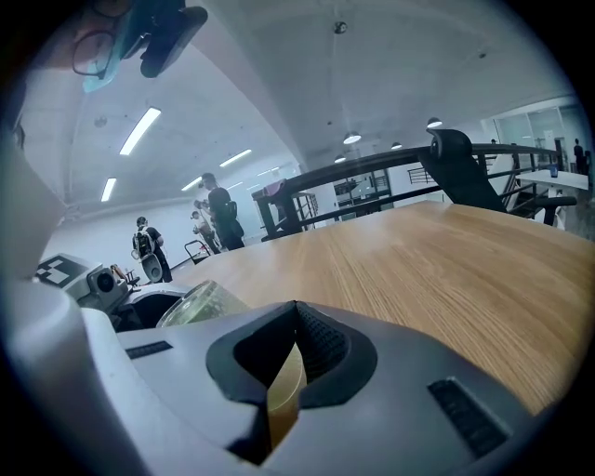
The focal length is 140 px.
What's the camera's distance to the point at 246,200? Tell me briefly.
The distance between the lens and the point at 246,200 is 4.96 meters.
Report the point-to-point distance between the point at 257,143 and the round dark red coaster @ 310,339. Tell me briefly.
I can't tell, because I don't see any round dark red coaster.
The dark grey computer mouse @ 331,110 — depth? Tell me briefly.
This photo doesn't show any dark grey computer mouse.
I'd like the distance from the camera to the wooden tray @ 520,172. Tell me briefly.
This photo doesn't show any wooden tray.
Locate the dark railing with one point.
366,165
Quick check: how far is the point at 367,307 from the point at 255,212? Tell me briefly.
The Euclidean distance from the point at 367,307 to the point at 255,212 measures 5.27 meters.
